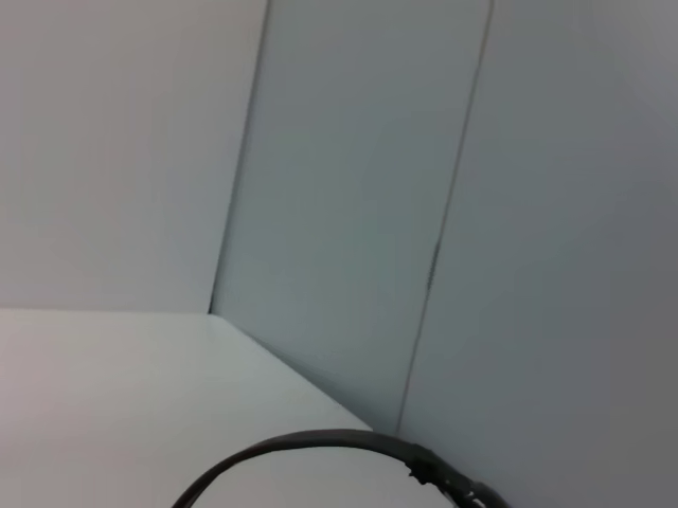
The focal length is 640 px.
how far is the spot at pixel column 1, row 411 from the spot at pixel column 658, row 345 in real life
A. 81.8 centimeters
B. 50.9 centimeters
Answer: B
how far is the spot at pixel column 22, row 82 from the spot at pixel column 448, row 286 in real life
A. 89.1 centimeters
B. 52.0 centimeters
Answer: B
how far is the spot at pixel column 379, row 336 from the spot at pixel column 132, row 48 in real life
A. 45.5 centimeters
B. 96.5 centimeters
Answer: A
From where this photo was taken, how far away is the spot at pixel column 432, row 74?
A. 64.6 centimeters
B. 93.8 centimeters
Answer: A
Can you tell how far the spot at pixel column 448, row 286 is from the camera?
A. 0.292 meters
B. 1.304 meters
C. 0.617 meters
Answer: C
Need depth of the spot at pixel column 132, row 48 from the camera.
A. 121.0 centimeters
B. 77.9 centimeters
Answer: B
